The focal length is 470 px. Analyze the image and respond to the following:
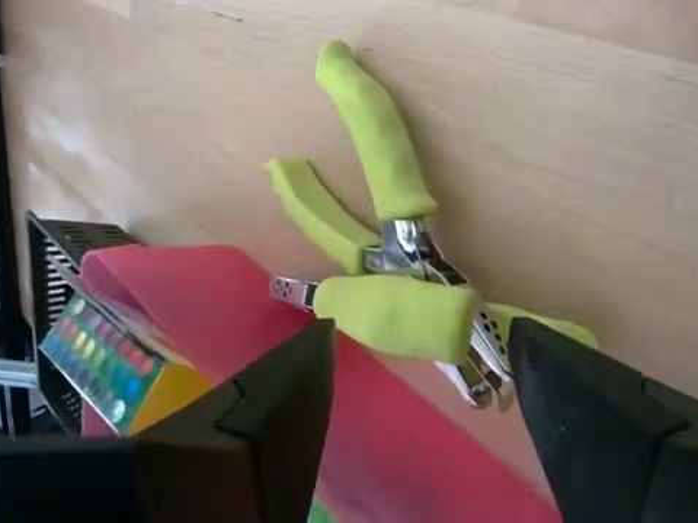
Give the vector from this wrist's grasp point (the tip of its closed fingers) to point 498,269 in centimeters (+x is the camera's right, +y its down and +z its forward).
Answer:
(3.2, -1.5, 4.9)

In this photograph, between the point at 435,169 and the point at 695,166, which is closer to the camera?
the point at 695,166

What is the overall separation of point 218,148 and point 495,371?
7.27 inches

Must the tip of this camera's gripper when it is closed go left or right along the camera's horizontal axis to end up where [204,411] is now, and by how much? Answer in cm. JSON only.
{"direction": "left", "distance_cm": 3.8}

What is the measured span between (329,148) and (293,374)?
13.9 cm

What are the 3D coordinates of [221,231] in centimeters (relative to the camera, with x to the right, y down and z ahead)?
(-7.0, -1.7, 26.6)

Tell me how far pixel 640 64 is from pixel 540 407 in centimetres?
9.4

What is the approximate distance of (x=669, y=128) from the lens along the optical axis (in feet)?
0.381

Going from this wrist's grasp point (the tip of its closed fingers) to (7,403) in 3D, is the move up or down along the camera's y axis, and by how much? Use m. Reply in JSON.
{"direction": "down", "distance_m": 0.164}

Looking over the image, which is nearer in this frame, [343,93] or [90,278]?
[343,93]

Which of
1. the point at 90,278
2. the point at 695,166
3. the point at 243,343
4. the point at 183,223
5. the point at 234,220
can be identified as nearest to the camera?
the point at 695,166

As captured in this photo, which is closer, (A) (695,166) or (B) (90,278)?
(A) (695,166)

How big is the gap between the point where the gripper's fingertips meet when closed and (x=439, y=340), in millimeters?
16

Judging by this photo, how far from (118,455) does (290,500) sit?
46mm

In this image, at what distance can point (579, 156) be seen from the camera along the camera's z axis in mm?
133

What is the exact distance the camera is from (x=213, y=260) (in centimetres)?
23.9

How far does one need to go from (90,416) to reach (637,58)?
307mm

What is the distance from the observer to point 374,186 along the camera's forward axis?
0.158 metres

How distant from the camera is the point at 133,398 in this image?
158mm

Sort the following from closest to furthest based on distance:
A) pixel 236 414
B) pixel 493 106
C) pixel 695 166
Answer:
1. pixel 236 414
2. pixel 695 166
3. pixel 493 106

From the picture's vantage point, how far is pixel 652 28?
115mm

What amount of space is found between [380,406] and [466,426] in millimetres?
34

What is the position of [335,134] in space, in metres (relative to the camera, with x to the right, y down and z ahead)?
(-0.005, -0.052, 0.195)

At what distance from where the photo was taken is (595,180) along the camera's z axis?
0.430 feet

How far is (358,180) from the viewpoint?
0.192 m

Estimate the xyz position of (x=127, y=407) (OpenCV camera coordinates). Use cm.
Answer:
(-7.1, 4.7, 15.8)

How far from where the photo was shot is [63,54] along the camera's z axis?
0.359m
